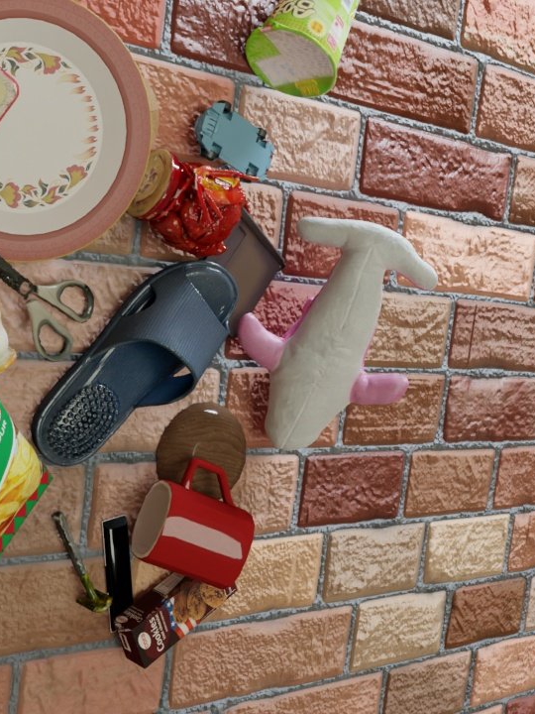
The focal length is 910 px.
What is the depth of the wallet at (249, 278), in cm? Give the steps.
Edges: (244, 208), (232, 336)
Physical span ≈ 13.7 cm
Span in pixels = √((244 - 232)² + (336 - 208)²) = 129 px
Distance from the camera = focal length × physical span / span in pixels = 910 × 13.7 / 129 = 96.6 cm
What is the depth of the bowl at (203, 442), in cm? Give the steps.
Edges: (213, 402), (213, 498)
Physical span ≈ 10.2 cm
Span in pixels = 498 - 402 = 96 px
Distance from the camera = focal length × physical span / span in pixels = 910 × 10.2 / 96 = 96.7 cm
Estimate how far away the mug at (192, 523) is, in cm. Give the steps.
Edges: (143, 500), (253, 540)
Physical span ≈ 11.9 cm
Span in pixels = √((253 - 143)² + (540 - 500)²) = 117 px
Distance from the camera = focal length × physical span / span in pixels = 910 × 11.9 / 117 = 92.6 cm
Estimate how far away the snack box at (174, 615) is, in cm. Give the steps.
Edges: (139, 666), (235, 585)
Physical span ≈ 13.3 cm
Span in pixels = √((235 - 139)² + (666 - 585)²) = 126 px
Distance from the camera = focal length × physical span / span in pixels = 910 × 13.3 / 126 = 96.1 cm
